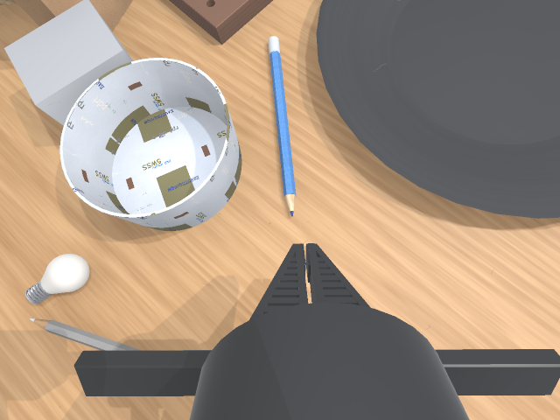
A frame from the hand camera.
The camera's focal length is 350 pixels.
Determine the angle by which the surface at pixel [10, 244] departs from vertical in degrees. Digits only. 90
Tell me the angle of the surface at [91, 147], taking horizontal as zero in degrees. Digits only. 86
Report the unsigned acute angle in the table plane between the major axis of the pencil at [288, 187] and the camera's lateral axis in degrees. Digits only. 85
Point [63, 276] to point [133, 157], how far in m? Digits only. 0.094
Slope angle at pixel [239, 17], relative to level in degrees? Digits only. 90
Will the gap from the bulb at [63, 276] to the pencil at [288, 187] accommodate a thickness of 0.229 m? No.
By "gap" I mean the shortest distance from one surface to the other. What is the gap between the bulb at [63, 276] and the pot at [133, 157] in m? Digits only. 0.038
